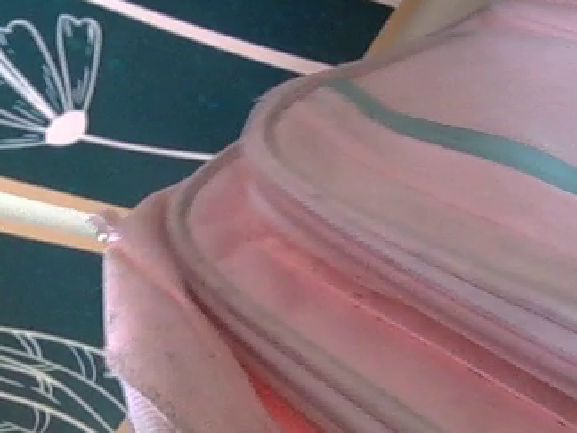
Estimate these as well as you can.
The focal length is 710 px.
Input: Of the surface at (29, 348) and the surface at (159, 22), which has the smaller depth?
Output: surface at (159, 22)
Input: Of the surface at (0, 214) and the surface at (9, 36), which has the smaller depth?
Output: surface at (9, 36)
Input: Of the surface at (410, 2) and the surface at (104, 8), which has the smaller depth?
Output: surface at (104, 8)
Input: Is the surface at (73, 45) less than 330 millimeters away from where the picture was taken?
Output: no
